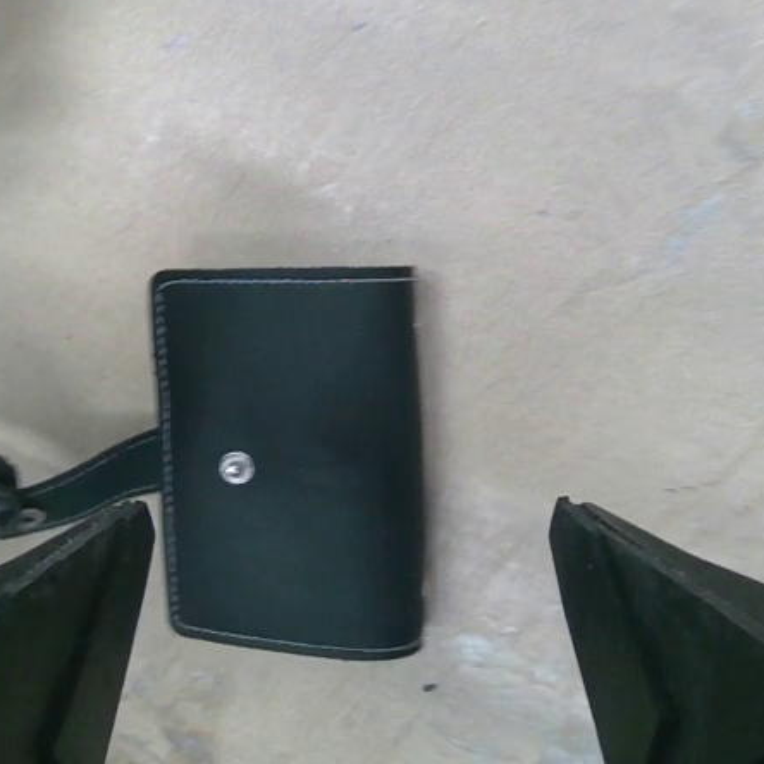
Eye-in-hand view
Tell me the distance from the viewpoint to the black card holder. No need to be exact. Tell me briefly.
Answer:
Around 20 cm.
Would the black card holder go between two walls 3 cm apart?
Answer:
No.
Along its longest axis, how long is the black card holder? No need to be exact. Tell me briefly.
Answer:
Estimated 10 cm.
